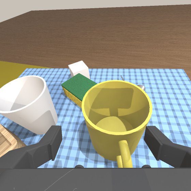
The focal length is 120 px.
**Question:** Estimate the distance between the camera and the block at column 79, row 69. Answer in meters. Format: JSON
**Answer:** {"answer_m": 0.302}

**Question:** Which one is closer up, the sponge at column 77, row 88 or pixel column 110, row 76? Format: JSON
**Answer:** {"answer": "sponge at column 77, row 88"}

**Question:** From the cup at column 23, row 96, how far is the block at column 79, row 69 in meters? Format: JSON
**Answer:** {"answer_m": 0.143}

